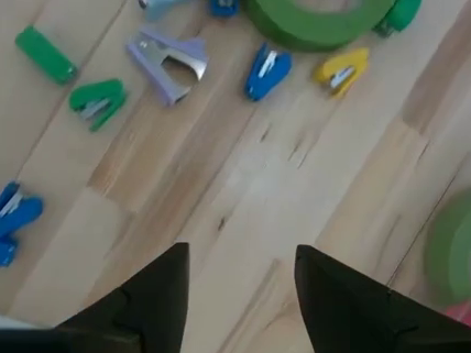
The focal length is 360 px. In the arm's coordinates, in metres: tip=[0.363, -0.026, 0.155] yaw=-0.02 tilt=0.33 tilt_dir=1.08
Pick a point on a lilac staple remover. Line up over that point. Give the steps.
Lilac staple remover: at (154, 47)
Going straight down, the gripper lands at: (191, 207)
Offset right in the image ≈ -0.027 m
Offset up in the image ≈ 0.113 m
Image right, in the arm's axes = (cos(yaw), sin(yaw)) = (cos(-0.02), sin(-0.02)) = (1.000, -0.020)
Image up, in the arm's axes = (-sin(yaw), cos(yaw)) = (0.020, 1.000)
Move = offset right · image right + offset up · image up = -0.027 · (1.000, -0.020) + 0.113 · (0.020, 1.000) = (-0.025, 0.114) m
Goal = tip + move = (0.363, -0.026) + (-0.025, 0.114) = (0.338, 0.088) m
Length of the move = √((-0.025)² + 0.114²) = 0.117 m
Lined up before moving (within 0.02 m)? 0.117 ≥ 0.02, so no
